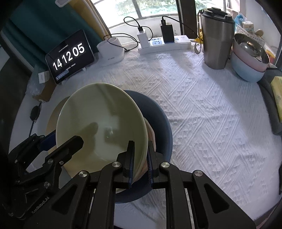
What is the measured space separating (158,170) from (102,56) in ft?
1.433

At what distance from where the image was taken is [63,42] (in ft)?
1.010

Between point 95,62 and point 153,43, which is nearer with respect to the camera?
point 153,43

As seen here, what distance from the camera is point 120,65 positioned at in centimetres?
33.7

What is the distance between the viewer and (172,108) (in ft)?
0.723

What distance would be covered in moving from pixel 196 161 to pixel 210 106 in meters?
0.118

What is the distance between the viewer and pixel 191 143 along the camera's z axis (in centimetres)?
17.7

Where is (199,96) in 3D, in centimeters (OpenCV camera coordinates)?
(13.2, -4.1, 21.2)

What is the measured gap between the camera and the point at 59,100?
0.366 metres

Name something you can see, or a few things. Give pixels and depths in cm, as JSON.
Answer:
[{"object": "blue plate", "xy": [158, 112], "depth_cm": 13.7}]

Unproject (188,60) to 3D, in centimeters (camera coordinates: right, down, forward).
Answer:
(14.4, -16.4, 26.9)

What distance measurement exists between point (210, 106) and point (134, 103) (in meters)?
0.180

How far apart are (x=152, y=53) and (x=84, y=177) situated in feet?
1.220

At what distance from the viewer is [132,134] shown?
13.6 centimetres

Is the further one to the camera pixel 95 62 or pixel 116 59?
pixel 95 62

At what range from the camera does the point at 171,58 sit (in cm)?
28.9

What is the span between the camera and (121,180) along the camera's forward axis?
6.6 centimetres

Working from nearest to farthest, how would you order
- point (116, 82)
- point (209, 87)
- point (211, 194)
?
point (211, 194) < point (209, 87) < point (116, 82)
